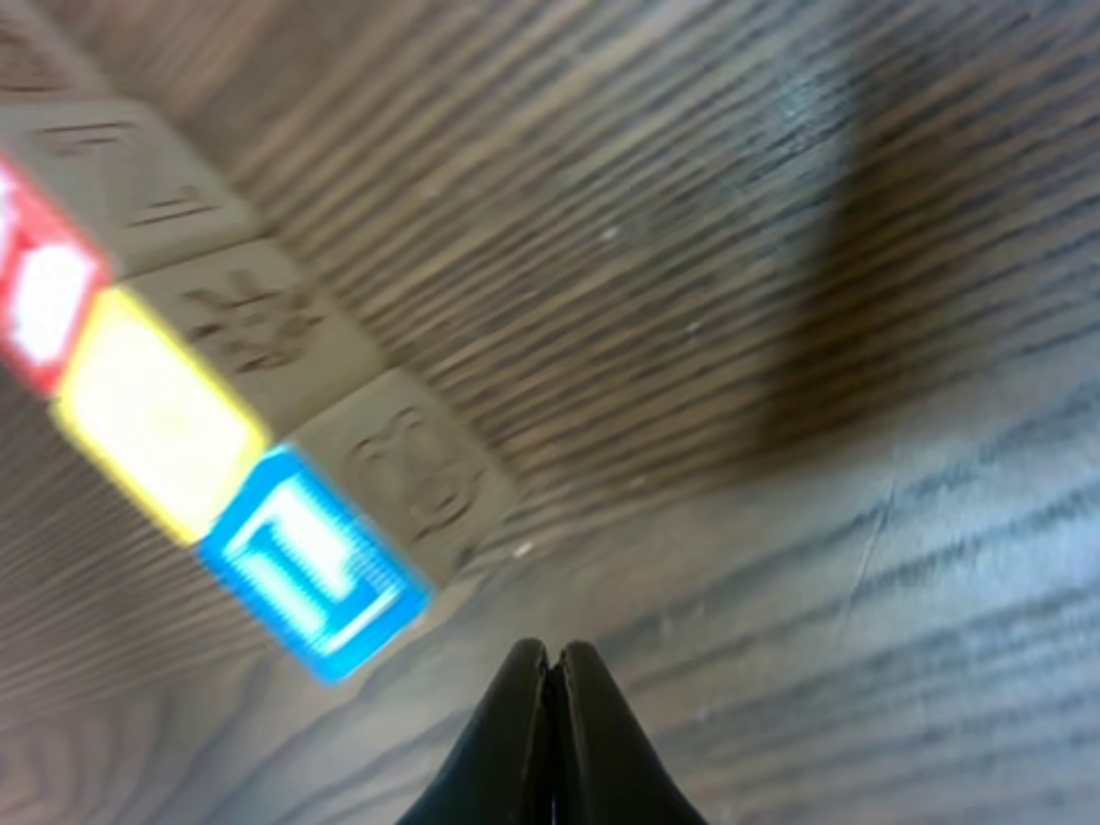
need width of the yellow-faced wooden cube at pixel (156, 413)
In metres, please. ~0.029 metres
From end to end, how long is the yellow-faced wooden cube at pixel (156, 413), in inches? ~1.7 inches
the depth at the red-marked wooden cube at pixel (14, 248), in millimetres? ~101 millimetres
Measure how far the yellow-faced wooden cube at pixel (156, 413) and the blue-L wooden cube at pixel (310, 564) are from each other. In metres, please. ~0.030 metres
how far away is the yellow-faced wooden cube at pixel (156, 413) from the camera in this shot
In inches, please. ~4.0 inches
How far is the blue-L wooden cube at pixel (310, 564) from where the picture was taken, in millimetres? ~103 millimetres
